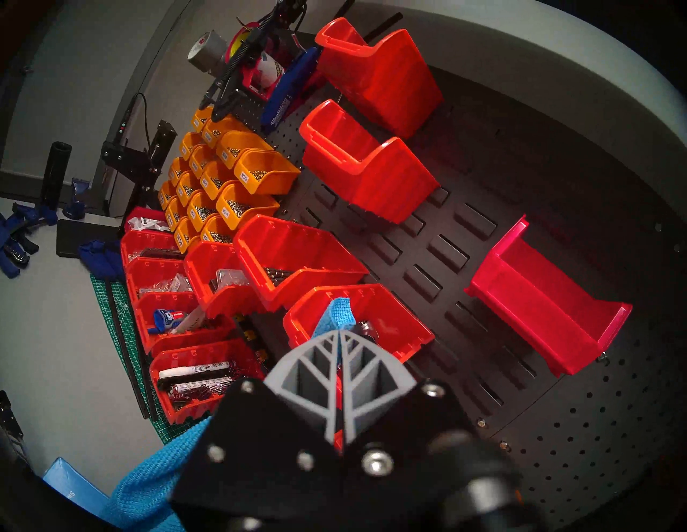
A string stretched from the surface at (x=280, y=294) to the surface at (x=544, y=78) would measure 54.8 centimeters.
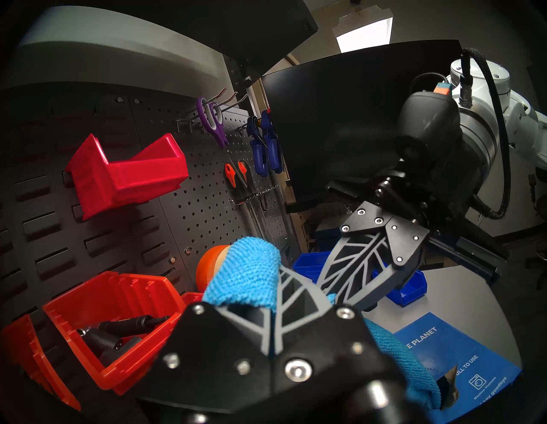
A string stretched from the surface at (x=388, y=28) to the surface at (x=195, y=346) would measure 128.8 centimeters.
